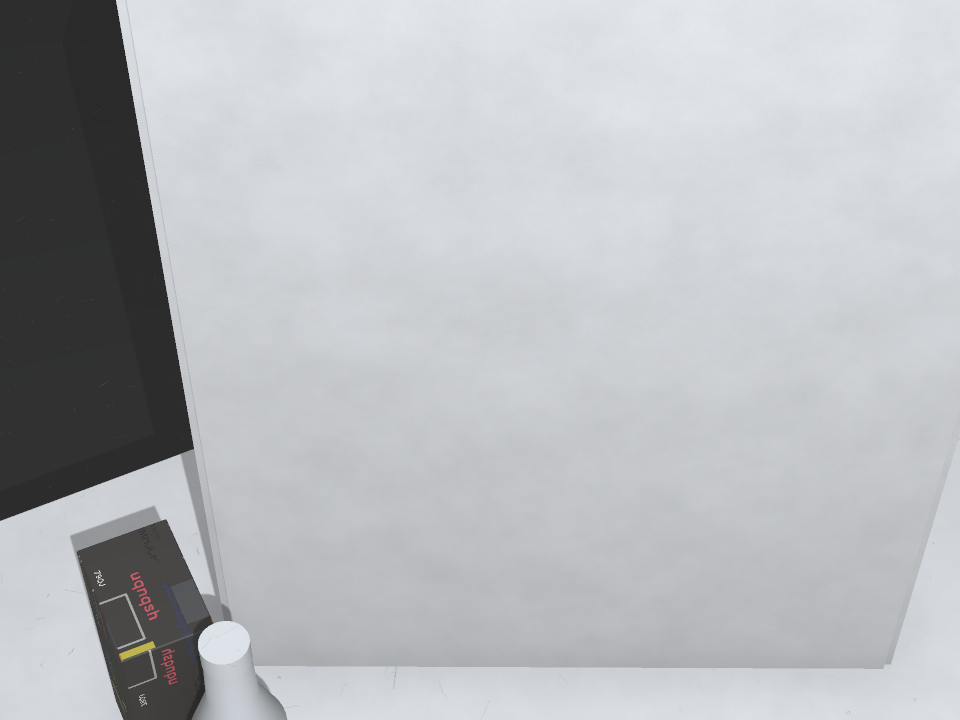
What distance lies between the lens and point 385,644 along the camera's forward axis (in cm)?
132.6

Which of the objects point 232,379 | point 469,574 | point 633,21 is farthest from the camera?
point 469,574

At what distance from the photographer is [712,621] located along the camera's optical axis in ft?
4.276

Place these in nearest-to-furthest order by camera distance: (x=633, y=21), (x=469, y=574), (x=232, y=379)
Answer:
(x=633, y=21)
(x=232, y=379)
(x=469, y=574)

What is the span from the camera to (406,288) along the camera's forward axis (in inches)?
41.69

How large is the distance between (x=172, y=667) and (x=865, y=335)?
469mm

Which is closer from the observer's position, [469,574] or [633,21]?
[633,21]

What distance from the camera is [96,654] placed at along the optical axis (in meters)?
1.353

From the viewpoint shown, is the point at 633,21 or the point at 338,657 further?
the point at 338,657

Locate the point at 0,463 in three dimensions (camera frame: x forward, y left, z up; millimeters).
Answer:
(2349, 600, -129)

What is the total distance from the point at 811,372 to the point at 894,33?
251 mm

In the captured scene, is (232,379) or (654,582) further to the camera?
(654,582)

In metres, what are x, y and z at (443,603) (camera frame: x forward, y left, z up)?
(1.288, 0.025, -0.167)

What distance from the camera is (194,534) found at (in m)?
1.426

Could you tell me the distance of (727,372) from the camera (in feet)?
3.644

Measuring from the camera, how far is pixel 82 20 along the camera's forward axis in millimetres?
2947

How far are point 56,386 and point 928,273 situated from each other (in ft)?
5.258

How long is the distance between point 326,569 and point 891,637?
400mm

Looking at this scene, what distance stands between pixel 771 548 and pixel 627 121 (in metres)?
0.386

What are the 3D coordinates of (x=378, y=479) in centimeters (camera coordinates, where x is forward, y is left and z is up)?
(118.7, 6.4, -7.6)

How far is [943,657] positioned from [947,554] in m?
0.093

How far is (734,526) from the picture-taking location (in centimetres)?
122.2

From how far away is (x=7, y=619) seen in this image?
137.3 centimetres
